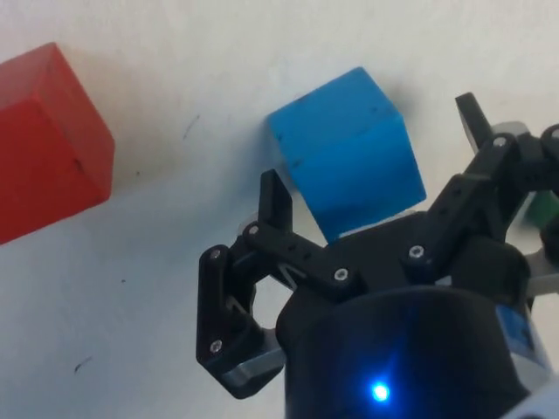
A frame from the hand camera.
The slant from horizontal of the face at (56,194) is 2°.
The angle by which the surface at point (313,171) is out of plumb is 83°.
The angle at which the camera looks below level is 52°.
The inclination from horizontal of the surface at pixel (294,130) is 89°.
